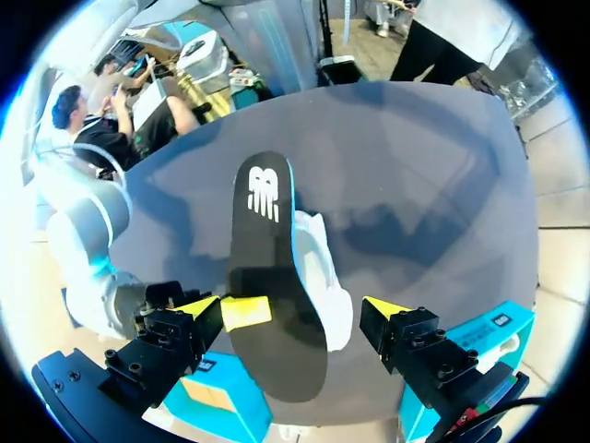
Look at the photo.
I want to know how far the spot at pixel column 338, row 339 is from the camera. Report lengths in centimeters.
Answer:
31.3 cm
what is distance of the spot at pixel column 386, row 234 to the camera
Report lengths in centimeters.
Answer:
36.0 cm
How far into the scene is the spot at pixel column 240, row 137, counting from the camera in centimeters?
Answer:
43.0 cm
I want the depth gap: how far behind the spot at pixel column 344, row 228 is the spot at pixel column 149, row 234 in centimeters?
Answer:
11.4 cm
